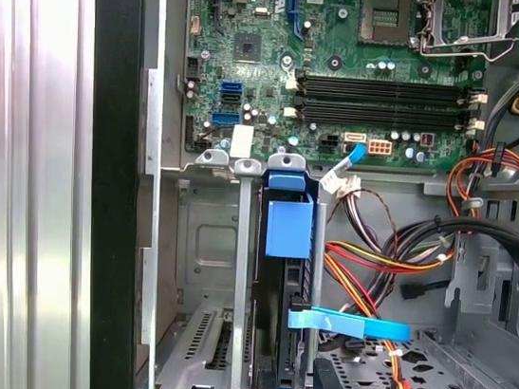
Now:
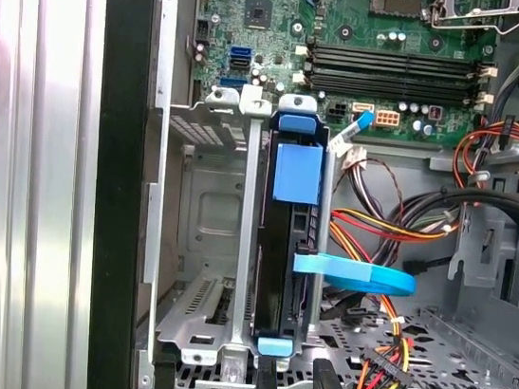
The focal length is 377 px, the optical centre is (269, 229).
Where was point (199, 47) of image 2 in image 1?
[190, 84]
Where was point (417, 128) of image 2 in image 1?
[409, 155]
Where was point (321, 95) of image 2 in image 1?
[312, 127]
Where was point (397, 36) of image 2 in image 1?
[386, 65]
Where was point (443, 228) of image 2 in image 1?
[438, 257]
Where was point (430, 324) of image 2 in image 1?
[429, 349]
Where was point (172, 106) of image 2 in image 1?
[162, 169]
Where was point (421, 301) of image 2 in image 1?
[420, 323]
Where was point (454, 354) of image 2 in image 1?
[453, 385]
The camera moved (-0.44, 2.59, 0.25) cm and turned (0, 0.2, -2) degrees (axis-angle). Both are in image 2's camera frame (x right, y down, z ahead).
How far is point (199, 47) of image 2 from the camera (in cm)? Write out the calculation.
In image 1: (190, 84)
Lens distortion: small
Without the rotation = (190, 84) rotated by (0, -0.2, 2) degrees = (194, 81)
Shift in y = 81 - 47 = 34 px
Pixels from centre = 81 - 229 = -148 px
Depth = (focal length * move down - pixels from centre * move ahead) / shift = (377 * 2.59 - (-148) * 0.25) / 34 = (976.43 - (-37)) / 34 = 1013.43 / 34 = 29.8 cm
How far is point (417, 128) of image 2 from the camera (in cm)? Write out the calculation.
In image 1: (409, 155)
Lens distortion: small
Without the rotation = (409, 155) rotated by (0, -0.2, 2) degrees = (410, 160)
Shift in y = 160 - 128 = 32 px
Pixels from centre = 160 - 229 = -69 px
Depth = (focal length * move down - pixels from centre * move ahead) / shift = (377 * 2.59 - (-69) * 0.25) / 32 = (976.43 - (-17.25)) / 32 = 993.68 / 32 = 31.1 cm
